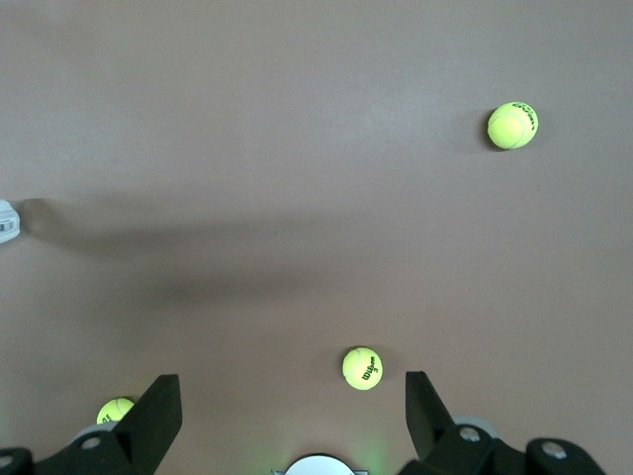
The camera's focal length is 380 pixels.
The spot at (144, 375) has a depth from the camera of 28.5 inches.
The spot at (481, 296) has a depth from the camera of 25.9 inches.
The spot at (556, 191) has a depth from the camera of 24.2 inches.
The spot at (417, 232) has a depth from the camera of 25.2 inches.
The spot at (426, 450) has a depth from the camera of 4.7 inches.
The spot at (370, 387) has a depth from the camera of 25.4 inches.
